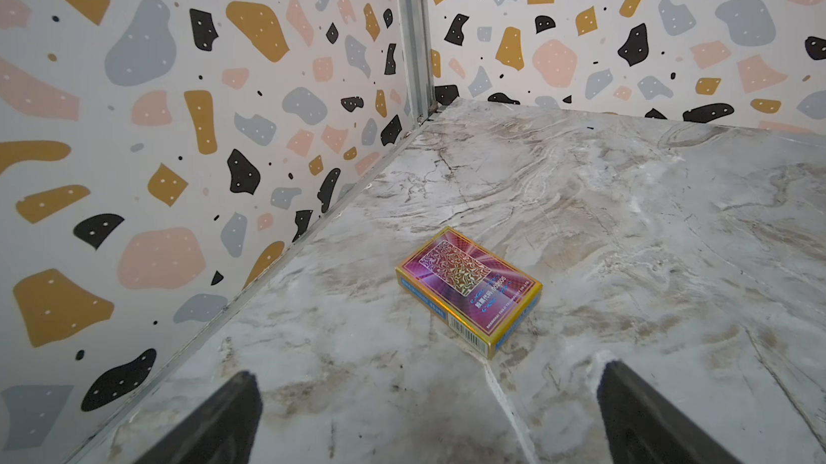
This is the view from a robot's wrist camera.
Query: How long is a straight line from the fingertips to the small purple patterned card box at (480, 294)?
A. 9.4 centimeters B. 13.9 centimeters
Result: B
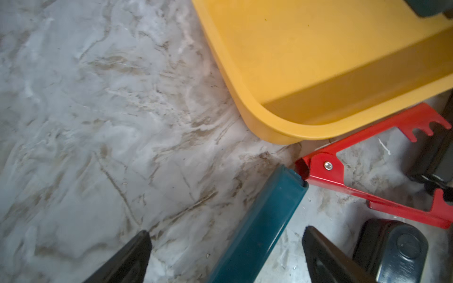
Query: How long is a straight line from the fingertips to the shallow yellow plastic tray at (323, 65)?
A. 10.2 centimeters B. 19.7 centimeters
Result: B
